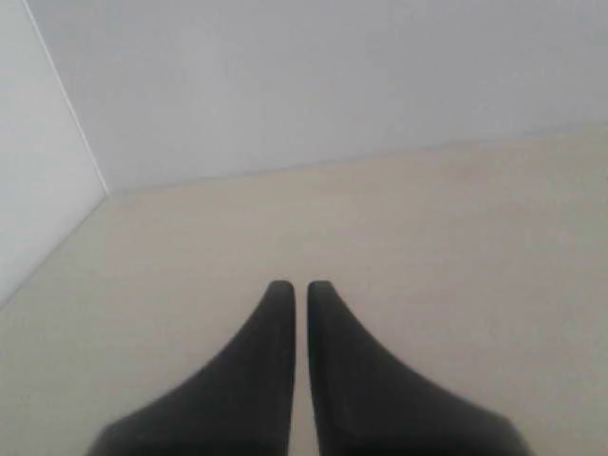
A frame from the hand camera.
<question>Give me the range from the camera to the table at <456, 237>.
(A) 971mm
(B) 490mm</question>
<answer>(B) 490mm</answer>
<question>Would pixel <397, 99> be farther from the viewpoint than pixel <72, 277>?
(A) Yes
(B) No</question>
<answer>(A) Yes</answer>
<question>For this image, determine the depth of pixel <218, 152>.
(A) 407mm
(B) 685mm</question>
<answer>(B) 685mm</answer>
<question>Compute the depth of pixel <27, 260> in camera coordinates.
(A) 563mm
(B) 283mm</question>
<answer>(A) 563mm</answer>
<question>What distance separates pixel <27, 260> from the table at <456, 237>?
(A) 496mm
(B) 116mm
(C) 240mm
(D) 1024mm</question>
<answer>(A) 496mm</answer>
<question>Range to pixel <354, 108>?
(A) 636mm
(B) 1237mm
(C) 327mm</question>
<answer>(A) 636mm</answer>
